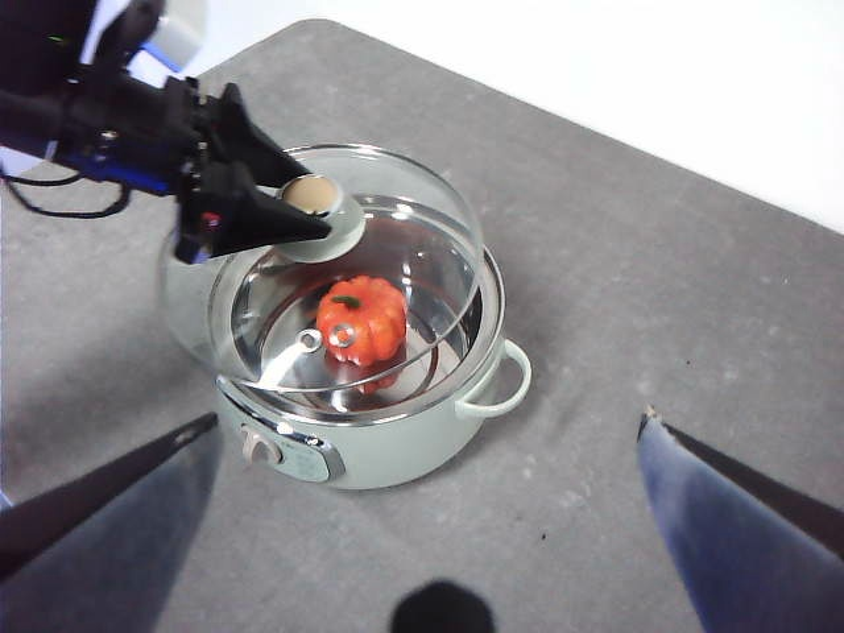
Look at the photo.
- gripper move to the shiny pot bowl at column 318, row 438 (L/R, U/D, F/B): left 8.1 cm, down 16.4 cm and forward 24.8 cm
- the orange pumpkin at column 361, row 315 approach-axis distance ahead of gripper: 34.4 cm
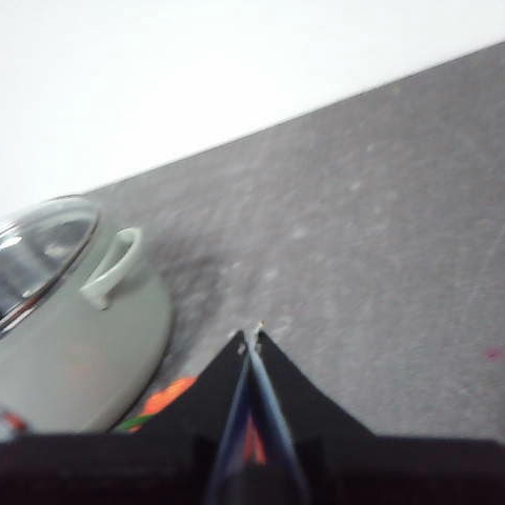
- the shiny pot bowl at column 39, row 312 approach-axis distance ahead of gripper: 17.6 cm
